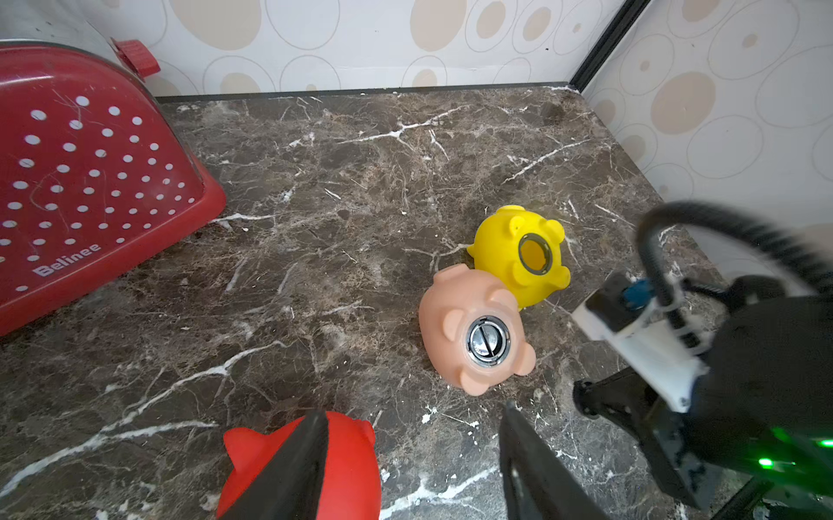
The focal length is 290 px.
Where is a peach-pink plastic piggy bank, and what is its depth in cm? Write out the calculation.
Location: (478, 349)
Opposite edges: (425, 347), (517, 307)
Size in the image = sqrt((517 - 425)^2 + (347 - 307)^2) = 100 px
Actual size ≈ 9.6 cm
Distance from the camera = focal length * actual size / size in the image = 290 * 9.6 / 100 = 27.8 cm
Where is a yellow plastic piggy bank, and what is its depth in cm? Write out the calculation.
Location: (516, 251)
Opposite edges: (487, 218), (564, 288)
Size in the image = sqrt((564 - 487)^2 + (288 - 218)^2) = 104 px
Actual size ≈ 11.3 cm
Distance from the camera = focal length * actual size / size in the image = 290 * 11.3 / 104 = 31.5 cm
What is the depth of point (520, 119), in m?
0.594
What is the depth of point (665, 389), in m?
0.204
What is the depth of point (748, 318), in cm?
15.2
